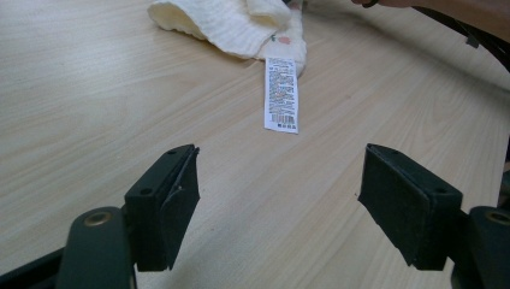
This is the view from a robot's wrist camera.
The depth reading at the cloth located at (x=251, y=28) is 27.9 centimeters.
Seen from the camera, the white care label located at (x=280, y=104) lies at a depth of 21.8 centimeters.
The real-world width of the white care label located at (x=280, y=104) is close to 2.9 centimeters.
